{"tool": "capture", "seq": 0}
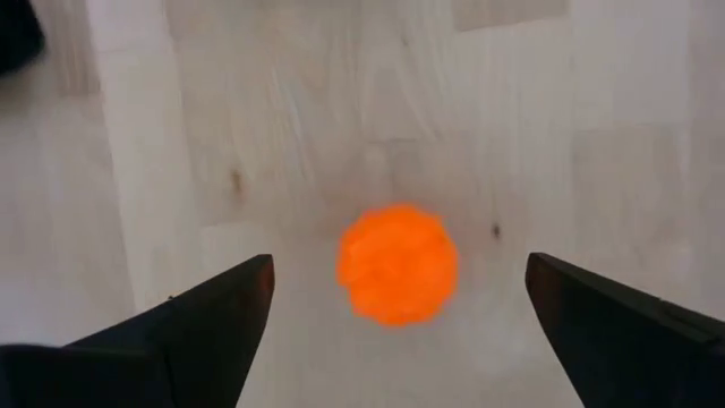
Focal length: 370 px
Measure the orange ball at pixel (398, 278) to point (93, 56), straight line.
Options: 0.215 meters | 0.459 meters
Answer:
0.215 meters
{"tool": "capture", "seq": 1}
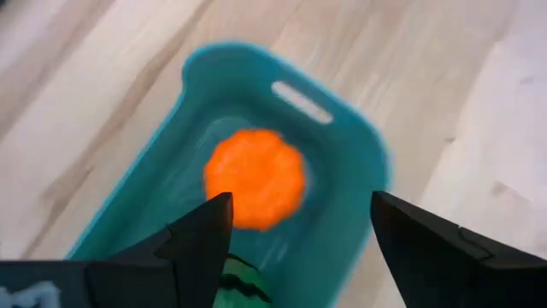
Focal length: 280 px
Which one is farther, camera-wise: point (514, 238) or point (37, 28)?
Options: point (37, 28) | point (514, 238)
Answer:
point (514, 238)
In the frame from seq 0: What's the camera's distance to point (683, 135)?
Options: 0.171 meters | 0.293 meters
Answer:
0.171 meters
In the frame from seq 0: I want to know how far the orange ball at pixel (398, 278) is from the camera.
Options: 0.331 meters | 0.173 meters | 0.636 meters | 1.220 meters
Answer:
0.173 meters
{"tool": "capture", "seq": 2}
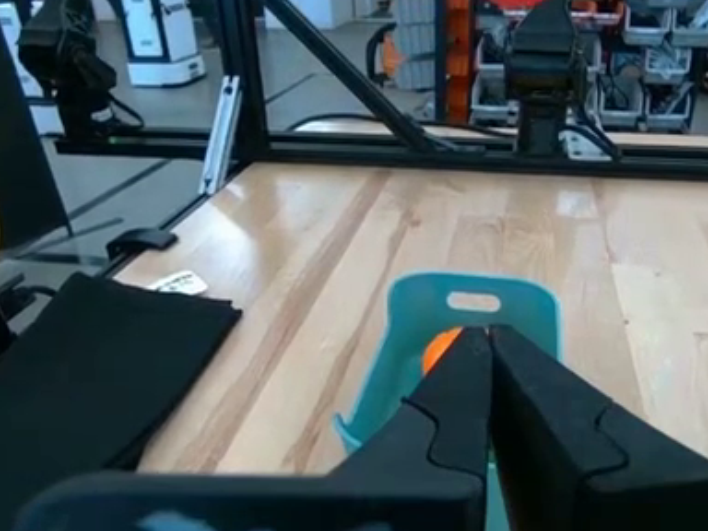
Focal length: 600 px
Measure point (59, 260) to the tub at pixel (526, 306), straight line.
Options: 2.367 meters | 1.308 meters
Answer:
2.367 meters
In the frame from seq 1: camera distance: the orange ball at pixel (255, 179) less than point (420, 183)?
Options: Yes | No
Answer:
Yes
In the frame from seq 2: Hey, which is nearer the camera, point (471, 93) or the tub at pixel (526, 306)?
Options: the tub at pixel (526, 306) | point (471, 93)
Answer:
the tub at pixel (526, 306)
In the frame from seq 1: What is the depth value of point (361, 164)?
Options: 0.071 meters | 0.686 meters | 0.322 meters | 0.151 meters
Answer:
0.151 meters
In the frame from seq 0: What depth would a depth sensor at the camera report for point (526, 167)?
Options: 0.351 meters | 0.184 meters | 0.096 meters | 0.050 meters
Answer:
0.184 meters
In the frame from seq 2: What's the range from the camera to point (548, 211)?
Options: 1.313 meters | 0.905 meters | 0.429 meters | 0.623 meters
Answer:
0.623 meters
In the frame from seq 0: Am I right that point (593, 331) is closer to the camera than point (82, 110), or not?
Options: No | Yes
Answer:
Yes
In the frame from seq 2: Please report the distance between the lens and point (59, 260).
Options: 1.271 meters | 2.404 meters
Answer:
2.404 meters
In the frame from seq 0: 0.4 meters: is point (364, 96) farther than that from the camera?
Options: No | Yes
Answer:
No
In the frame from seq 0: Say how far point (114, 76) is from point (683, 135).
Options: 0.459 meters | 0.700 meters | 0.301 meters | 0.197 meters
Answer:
0.301 meters
